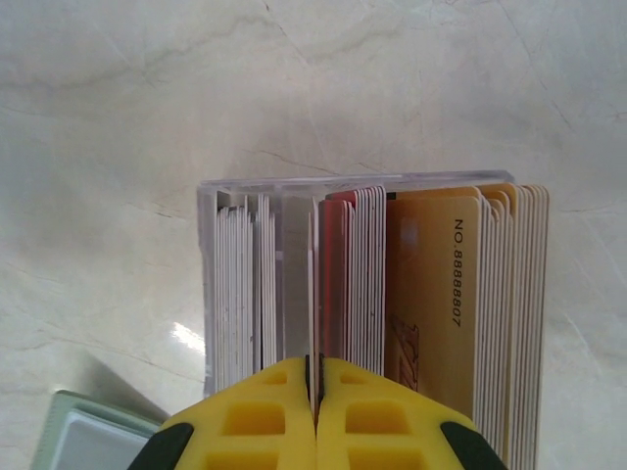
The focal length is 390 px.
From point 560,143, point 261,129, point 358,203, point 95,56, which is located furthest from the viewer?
point 95,56

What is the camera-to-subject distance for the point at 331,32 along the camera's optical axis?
0.544 feet

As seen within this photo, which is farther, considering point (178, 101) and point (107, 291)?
point (107, 291)

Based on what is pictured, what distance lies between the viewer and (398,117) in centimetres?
16.1

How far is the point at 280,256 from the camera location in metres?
0.122

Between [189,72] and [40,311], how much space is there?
0.163 m

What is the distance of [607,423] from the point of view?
15.0cm

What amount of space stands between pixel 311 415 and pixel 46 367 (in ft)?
0.749

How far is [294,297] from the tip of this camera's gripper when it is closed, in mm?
36

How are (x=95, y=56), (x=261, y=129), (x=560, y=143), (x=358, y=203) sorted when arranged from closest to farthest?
(x=358, y=203), (x=560, y=143), (x=261, y=129), (x=95, y=56)

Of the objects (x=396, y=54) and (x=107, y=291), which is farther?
(x=107, y=291)

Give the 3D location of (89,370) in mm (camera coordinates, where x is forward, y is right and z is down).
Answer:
(217, -125, 76)

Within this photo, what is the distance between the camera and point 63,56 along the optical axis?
0.670 ft

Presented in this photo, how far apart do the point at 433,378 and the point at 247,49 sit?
0.517 feet

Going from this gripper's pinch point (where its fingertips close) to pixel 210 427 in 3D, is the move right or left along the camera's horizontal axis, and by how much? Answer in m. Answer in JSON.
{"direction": "left", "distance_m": 0.018}

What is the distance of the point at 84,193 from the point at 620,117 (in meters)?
0.247

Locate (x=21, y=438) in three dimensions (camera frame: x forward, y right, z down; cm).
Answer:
(23.6, -17.8, 12.5)

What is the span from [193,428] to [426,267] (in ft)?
0.217

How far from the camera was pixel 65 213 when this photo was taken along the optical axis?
212 millimetres

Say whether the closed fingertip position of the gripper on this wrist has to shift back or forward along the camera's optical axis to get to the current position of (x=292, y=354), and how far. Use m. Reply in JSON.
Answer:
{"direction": "forward", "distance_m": 0.032}

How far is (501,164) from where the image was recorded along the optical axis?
0.152 meters

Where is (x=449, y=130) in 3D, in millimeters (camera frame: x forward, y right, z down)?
(157, 57, -43)

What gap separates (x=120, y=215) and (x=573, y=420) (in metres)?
0.228

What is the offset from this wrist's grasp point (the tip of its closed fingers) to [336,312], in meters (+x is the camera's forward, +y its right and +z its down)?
(0.012, 0.006, -0.014)

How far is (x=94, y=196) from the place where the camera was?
206mm

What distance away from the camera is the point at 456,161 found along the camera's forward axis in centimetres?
15.7
